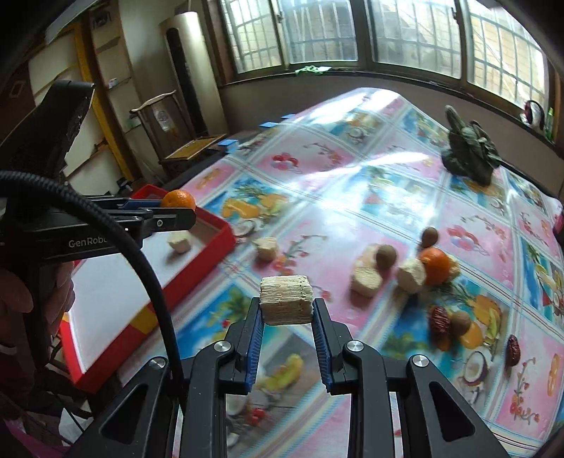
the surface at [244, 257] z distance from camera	23.9 cm
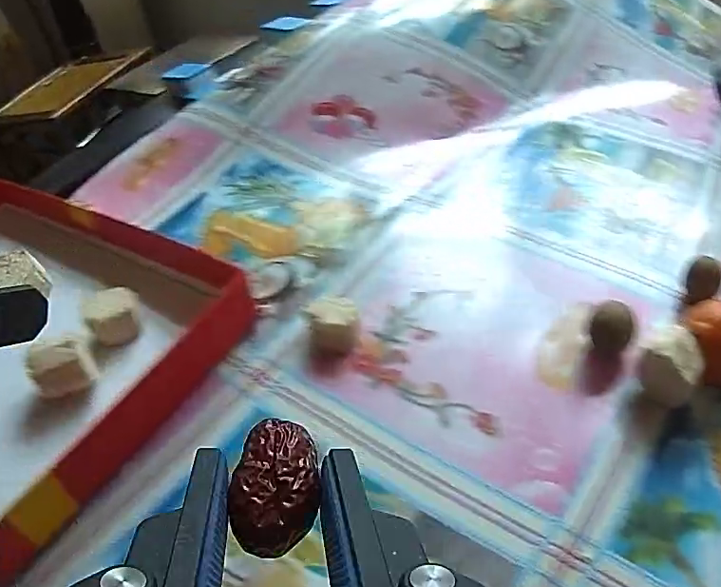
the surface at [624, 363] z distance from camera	23.8 cm
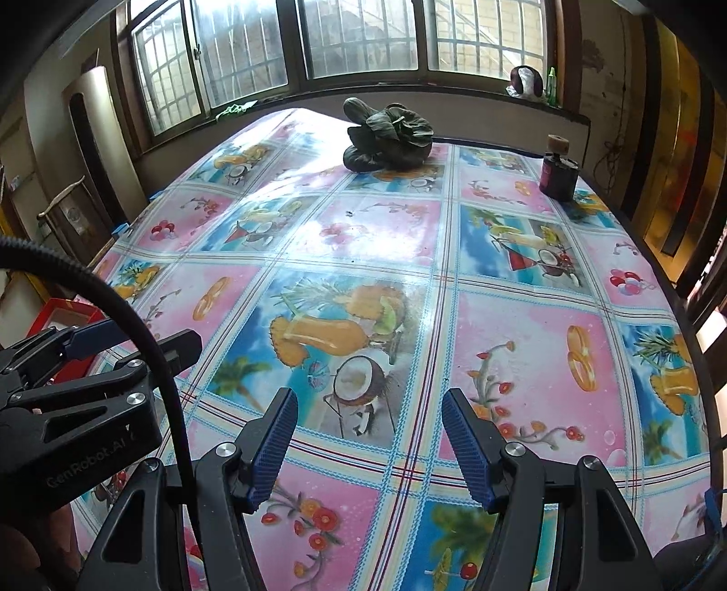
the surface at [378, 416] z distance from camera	14.8 cm
